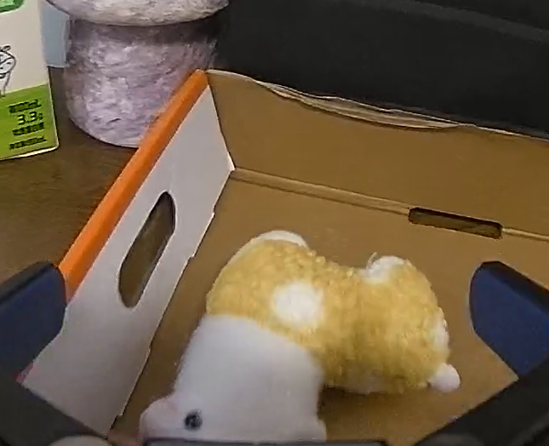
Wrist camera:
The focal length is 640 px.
please estimate depth for the cardboard box at (x=443, y=157)
Report lengths in meters. Tell me briefly.
0.350 meters, roughly.

How much is the distance from the cardboard box at (x=443, y=157) to the plush toy at (x=328, y=332)? Report lengths in meters. Tell me briefly.
Looks like 0.152 meters.

Q: distance between pixel (x=345, y=314) and pixel (x=430, y=96)? Report lengths in meters. Tell me briefly.
That's roughly 0.156 meters.

Out of pixel (x=427, y=177) and pixel (x=345, y=314), which is closer in? Tell me briefly.
Pixel (x=345, y=314) is the nearer one.

closer one? the plush toy at (x=328, y=332) / pixel (x=5, y=334)
Tell me briefly.
Pixel (x=5, y=334) is closest.

Looking at this photo, what's the depth of pixel (x=546, y=162)? Report lengths in meters. Tell me briefly.
0.337 meters or so.

So how far away from us is pixel (x=430, y=96) in this picture? Report lengths in meters. Tell me briefly.
0.345 meters from the camera.

